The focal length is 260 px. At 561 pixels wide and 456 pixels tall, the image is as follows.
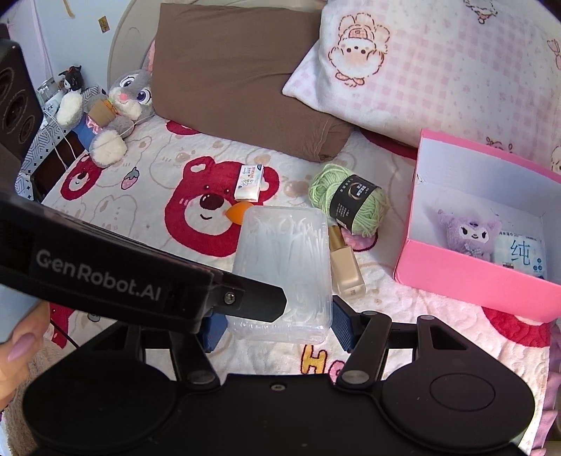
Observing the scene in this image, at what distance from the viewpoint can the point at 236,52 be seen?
45.9 cm

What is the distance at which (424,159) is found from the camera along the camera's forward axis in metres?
0.353

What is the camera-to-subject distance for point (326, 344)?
0.986 ft

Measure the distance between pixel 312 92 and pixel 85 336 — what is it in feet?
2.004

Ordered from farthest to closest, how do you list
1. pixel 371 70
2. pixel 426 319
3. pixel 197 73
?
pixel 197 73 → pixel 371 70 → pixel 426 319

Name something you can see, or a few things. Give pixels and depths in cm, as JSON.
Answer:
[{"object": "open pink box", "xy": [466, 277], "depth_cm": 23.4}, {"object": "brown pillow", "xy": [238, 80], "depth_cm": 48.1}, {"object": "orange sponge", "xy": [235, 212], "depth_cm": 42.1}, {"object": "green yarn ball", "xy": [347, 200], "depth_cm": 33.9}, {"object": "pink checked pillow", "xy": [438, 70], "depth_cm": 30.6}, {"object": "grey rabbit plush", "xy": [115, 108], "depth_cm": 62.8}]

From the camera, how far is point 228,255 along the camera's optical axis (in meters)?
0.408

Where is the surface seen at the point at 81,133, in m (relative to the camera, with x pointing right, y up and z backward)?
(-0.651, 0.365, -0.628)

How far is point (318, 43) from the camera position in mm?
389

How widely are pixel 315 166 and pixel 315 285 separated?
0.373m

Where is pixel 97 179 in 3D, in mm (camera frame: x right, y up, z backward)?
(-541, 193, -634)

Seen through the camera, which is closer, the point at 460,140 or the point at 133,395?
the point at 133,395

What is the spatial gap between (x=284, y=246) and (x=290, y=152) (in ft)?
1.249

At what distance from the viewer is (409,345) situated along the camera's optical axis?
3.25 inches

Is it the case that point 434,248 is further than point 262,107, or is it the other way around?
point 262,107

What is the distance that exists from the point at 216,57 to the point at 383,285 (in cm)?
58.3

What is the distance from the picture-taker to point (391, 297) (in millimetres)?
311

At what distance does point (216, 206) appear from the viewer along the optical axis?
467 millimetres
